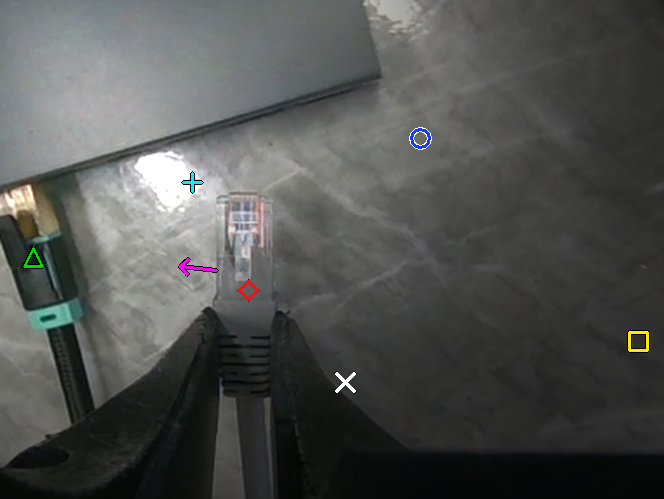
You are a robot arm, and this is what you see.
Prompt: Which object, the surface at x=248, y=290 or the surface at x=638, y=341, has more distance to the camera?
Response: The surface at x=638, y=341 is the more distant one.

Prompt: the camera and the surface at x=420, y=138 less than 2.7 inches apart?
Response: No.

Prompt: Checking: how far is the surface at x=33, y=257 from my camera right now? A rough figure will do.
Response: Estimated at 6 inches.

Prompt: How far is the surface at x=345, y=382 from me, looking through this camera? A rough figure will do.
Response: 7 inches, roughly.

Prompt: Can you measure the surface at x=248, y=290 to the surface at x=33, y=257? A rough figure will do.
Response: About 2 inches.

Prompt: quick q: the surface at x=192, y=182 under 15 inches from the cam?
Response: Yes.

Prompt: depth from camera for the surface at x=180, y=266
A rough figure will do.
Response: It's roughly 7 inches from the lens.

